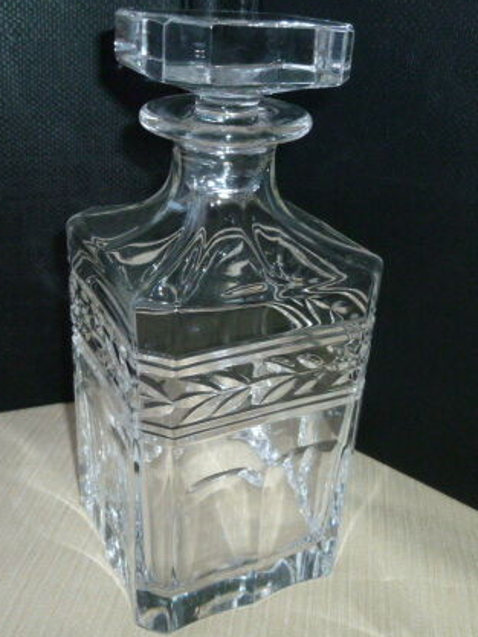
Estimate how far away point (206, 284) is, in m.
0.241
